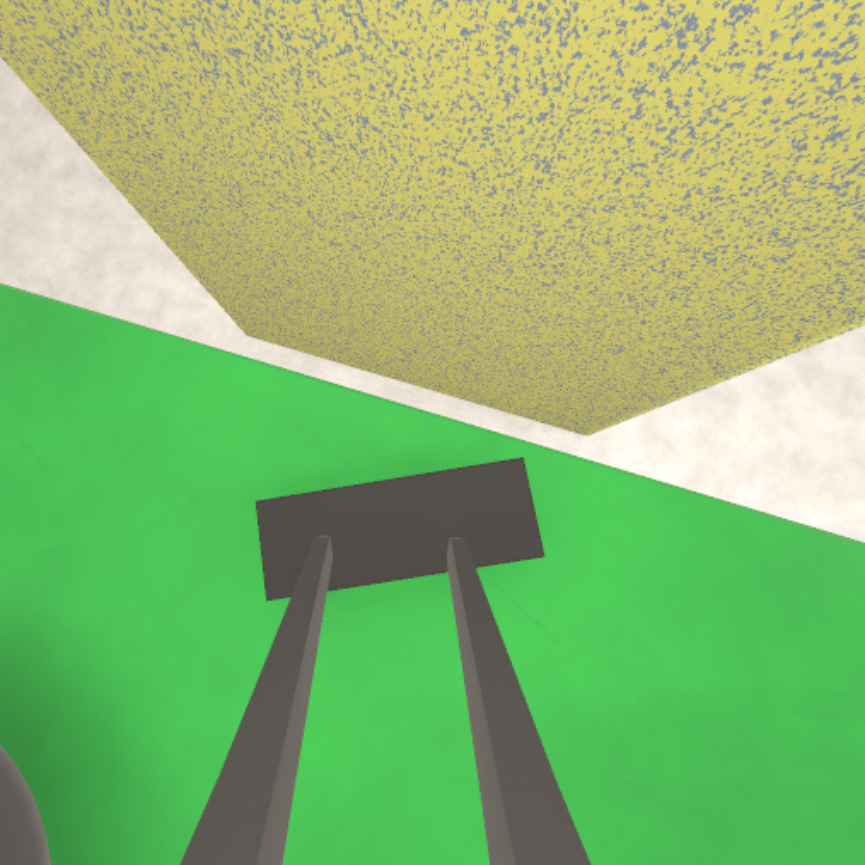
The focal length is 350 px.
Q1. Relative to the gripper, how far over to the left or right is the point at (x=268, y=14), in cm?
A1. left by 8.0cm

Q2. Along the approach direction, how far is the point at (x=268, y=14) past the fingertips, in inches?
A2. 10.4in

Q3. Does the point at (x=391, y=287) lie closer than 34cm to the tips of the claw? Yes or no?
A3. no

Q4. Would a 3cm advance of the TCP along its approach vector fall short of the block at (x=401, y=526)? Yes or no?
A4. no

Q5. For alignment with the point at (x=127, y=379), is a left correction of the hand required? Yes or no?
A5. yes

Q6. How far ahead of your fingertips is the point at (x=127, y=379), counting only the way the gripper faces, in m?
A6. 0.074m

